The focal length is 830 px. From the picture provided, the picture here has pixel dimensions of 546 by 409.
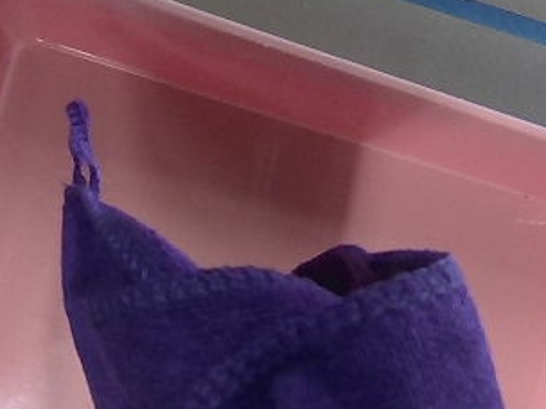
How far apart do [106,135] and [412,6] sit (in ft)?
0.511

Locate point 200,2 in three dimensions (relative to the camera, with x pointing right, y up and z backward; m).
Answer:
(-0.032, 0.089, -0.374)

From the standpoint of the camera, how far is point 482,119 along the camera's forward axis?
0.298 meters

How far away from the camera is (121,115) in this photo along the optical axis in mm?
364

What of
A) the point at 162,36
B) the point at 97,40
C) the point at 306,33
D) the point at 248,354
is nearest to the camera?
the point at 248,354

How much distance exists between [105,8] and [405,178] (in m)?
0.173

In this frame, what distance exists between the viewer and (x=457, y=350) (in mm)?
145

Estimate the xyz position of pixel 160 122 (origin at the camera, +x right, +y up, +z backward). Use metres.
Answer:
(-0.049, 0.036, -0.368)

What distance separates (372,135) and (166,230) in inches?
4.06

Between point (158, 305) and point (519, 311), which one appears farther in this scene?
point (519, 311)

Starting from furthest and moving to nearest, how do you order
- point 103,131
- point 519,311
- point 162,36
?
1. point 519,311
2. point 103,131
3. point 162,36

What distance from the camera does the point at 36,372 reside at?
0.357 m

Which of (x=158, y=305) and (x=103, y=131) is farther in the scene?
(x=103, y=131)

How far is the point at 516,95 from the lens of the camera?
0.413 m

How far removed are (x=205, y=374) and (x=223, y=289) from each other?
0.017 m

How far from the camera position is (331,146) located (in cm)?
38.8

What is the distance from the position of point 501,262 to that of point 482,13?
0.122 metres

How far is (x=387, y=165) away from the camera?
1.297ft

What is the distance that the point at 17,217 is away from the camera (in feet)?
1.159

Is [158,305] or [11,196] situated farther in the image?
[11,196]

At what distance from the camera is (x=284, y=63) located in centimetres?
29.4

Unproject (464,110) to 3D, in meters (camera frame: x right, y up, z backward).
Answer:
(0.067, 0.033, -0.294)

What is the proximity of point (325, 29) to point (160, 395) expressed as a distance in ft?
0.861
